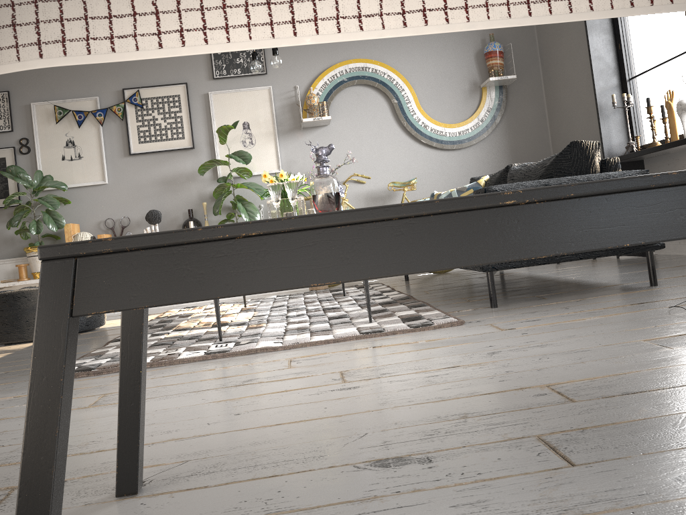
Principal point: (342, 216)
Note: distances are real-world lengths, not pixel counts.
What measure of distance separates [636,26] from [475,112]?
58.9 inches

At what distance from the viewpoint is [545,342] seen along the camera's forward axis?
1.95m

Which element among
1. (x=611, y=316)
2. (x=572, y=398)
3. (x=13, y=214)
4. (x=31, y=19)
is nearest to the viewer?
(x=31, y=19)

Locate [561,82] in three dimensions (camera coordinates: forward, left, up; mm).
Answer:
(5340, -1971, 1213)

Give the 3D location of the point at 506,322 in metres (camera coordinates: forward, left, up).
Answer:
(2.43, -0.67, -0.43)

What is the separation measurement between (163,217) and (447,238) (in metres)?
4.92

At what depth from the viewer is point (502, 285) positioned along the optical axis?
3.77 metres

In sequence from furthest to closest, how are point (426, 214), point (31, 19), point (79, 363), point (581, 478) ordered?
point (79, 363)
point (581, 478)
point (426, 214)
point (31, 19)

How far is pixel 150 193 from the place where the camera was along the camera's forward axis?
211 inches

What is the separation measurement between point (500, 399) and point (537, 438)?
272 millimetres

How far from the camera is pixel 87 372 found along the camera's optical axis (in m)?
2.34

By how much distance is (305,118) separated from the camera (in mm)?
5469

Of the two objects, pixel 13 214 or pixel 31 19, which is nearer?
pixel 31 19

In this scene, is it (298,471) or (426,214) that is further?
(298,471)

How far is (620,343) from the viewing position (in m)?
1.81

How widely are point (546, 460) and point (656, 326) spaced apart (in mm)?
1203

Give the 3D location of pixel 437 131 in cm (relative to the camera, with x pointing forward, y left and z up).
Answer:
(556, -88, 80)

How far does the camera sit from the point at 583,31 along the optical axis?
192 inches

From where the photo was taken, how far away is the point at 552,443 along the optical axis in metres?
1.10

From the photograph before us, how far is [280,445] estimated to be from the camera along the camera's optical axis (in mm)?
1265

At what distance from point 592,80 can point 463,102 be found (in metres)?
1.23

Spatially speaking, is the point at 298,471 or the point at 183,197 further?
the point at 183,197

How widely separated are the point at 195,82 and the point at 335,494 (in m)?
4.95
